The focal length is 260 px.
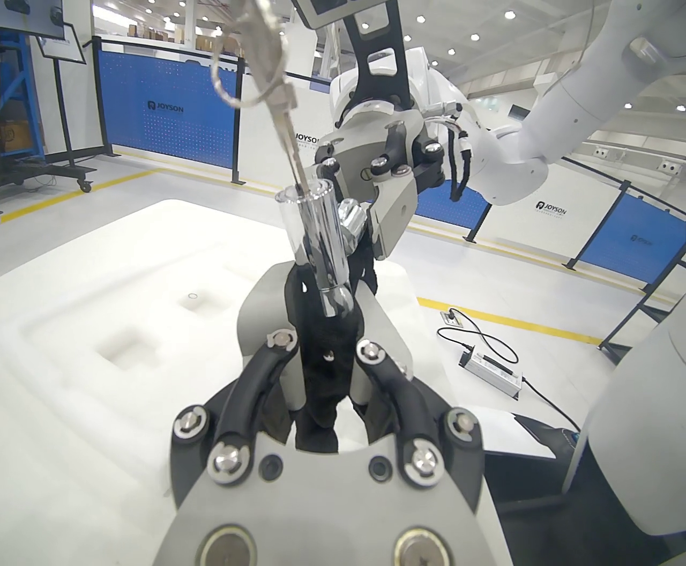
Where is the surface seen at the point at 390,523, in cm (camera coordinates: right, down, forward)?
(1.3, 4.8, 4.9)

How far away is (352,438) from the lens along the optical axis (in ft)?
0.813

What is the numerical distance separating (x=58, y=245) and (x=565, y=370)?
299.9cm

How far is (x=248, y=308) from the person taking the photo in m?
0.090

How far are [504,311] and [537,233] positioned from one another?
6.507 feet

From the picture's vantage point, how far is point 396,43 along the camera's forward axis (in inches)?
6.37

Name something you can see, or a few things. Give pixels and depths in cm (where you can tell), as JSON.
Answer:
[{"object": "key", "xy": [278, 103]}, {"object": "black-sleeved chain", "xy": [321, 363]}, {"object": "lock", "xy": [315, 241], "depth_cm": 9.2}]

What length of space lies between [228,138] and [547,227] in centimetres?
396.2

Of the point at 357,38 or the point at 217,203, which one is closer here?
the point at 357,38

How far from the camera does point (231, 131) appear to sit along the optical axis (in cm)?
275.0

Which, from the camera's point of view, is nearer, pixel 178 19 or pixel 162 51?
pixel 162 51

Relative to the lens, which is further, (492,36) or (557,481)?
(492,36)

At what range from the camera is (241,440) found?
6.1cm

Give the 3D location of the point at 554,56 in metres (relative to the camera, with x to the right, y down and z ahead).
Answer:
(3.317, -3.379, 3.305)

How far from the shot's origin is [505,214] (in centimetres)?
306.4

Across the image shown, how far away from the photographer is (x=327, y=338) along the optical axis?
0.342 ft

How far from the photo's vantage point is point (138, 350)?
229 millimetres

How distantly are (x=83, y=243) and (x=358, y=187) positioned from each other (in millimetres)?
454
